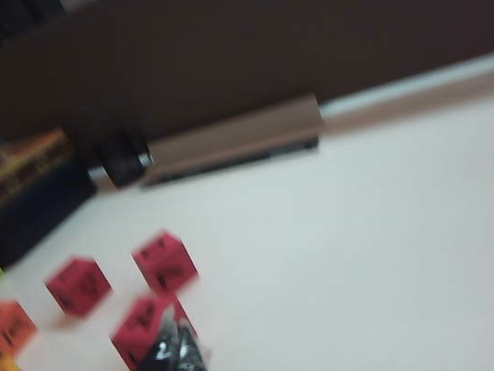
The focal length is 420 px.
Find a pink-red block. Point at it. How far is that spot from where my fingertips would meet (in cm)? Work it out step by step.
Where the fingertips would meet: pixel (177, 334), depth ≈ 9.6 cm
Pink-red block: pixel (138, 327), depth ≈ 38.7 cm
Forward = object depth − fingertip depth = 38.7 − 9.6 = 29.1 cm
Right of the fingertips ≈ -6.3 cm
Down from the fingertips ≈ 10.7 cm
Total distance = √(forward² + right² + down²) = √(29.1² + (-6.3)² + 10.7²) = 31.6 cm
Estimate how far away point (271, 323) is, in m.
0.40
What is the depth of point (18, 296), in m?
0.66
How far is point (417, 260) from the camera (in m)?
0.39
